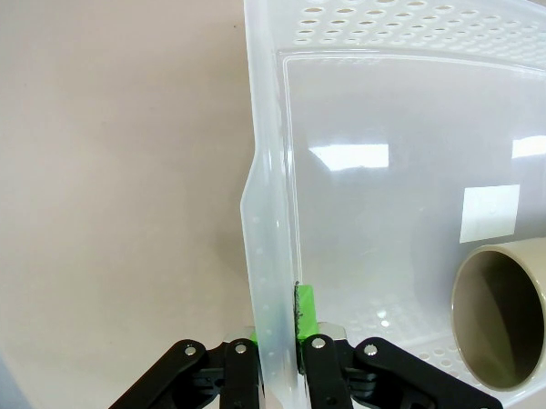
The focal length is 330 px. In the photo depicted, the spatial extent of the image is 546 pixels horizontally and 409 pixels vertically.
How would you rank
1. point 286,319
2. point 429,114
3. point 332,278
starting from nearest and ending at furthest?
point 286,319 → point 429,114 → point 332,278

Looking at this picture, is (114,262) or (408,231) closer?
(408,231)

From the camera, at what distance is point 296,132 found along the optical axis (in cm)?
18.0

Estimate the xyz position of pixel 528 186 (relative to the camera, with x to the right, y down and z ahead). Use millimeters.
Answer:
(180, -13, 183)

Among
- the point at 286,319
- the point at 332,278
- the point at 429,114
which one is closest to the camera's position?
the point at 286,319

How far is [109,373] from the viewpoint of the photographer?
0.251 m

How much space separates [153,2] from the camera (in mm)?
166

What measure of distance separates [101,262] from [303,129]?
0.170 meters

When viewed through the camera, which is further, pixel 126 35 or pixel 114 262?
pixel 114 262

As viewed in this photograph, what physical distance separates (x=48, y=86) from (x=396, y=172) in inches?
9.32

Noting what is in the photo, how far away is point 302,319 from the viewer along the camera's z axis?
119 millimetres

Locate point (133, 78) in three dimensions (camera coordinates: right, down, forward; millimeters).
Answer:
(-86, -77, 180)

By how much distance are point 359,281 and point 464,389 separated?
12.9cm

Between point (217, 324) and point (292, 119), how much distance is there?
0.151 meters

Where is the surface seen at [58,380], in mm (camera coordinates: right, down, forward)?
(-232, 189, 265)

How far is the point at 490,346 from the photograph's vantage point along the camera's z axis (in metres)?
0.171

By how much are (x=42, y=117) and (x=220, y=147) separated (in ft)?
0.450

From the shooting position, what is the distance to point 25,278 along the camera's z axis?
0.754 ft

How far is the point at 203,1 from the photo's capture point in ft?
0.543

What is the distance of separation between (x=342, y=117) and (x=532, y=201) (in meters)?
0.155

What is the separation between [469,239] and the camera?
0.192 meters

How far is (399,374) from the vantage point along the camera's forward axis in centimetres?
8.2
